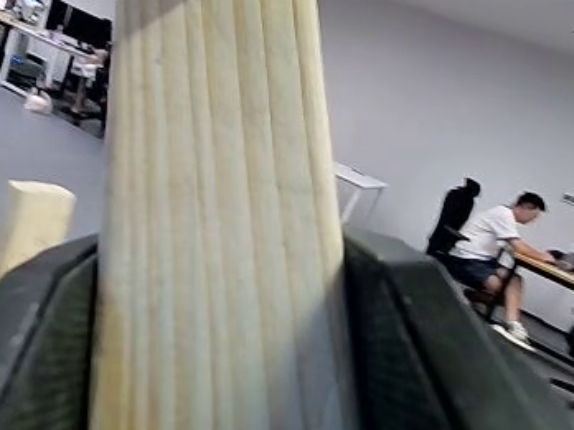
Looking at the surface at (426, 322) and the surface at (111, 142), the camera sits closer to the surface at (426, 322).
The surface at (365, 345) has a depth from the camera of 75mm.
The z-distance from the camera to the surface at (345, 275) is 82mm.
From the look of it, the surface at (418, 313) is 65mm from the camera.
The distance between the lens and the surface at (282, 351) is 77mm.
